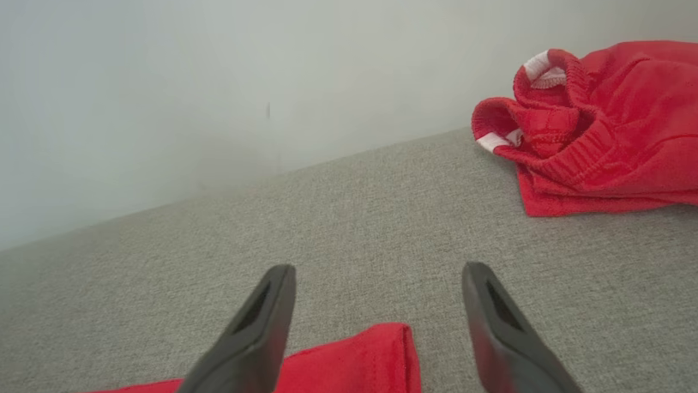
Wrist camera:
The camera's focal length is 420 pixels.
Question: What distance is the pale wall seen at (187, 53) from the camera at?
Answer: ~42.7 centimetres

Question: Work out how far point (406, 108) is from the camera's viewpoint.
Answer: ~45.3 centimetres

Question: What is the distance between the camera and point (92, 243)?
Answer: ~30.5 centimetres

Question: Depth of point (436, 381) from the viewer?
Answer: ~15.0 centimetres

Question: Tell me if point (352, 231) is beyond 10 centimetres from the camera. Answer yes or no.
Answer: Yes

